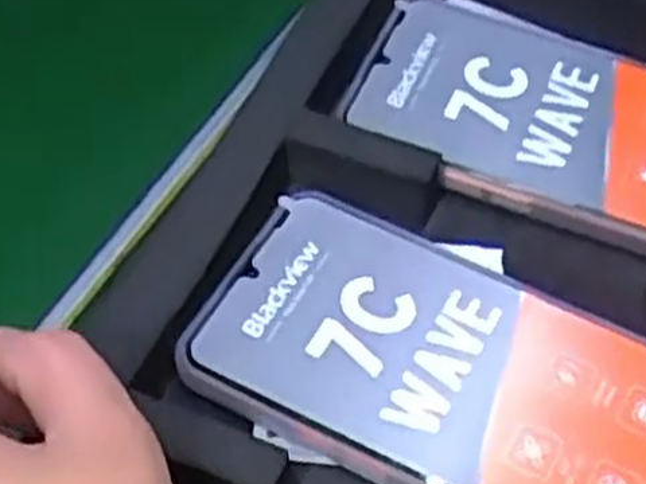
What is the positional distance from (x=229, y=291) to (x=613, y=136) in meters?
0.14

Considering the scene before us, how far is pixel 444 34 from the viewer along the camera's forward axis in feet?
1.26

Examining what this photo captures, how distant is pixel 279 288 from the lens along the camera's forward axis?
1.057 ft

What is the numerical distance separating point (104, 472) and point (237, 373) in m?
0.08

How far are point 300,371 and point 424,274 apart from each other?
5.2cm

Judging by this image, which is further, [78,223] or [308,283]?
[78,223]

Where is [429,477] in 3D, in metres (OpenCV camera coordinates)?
(0.030, 0.067, 0.287)

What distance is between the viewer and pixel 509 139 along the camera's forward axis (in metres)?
0.35

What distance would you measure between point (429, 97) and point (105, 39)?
1.536ft

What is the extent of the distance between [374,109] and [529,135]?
0.177ft

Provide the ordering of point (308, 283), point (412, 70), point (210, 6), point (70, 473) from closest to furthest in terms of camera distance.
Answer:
point (70, 473) < point (308, 283) < point (412, 70) < point (210, 6)

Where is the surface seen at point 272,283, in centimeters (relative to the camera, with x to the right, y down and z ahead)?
(-1.6, 1.3, 32.3)

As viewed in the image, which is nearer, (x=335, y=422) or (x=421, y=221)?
(x=335, y=422)

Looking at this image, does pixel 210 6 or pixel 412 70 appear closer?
pixel 412 70

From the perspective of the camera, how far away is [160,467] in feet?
0.79

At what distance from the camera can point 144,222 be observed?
0.45 m

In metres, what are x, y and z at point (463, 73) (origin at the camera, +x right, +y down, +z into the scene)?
(0.051, -0.061, 0.372)

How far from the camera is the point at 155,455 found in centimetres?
24.3

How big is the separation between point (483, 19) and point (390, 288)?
133 mm

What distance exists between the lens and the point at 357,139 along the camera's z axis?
1.150 feet

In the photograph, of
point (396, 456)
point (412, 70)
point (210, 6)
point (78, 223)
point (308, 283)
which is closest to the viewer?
point (396, 456)

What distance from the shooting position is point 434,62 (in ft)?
1.23

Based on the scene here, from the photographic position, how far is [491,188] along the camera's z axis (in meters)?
0.35
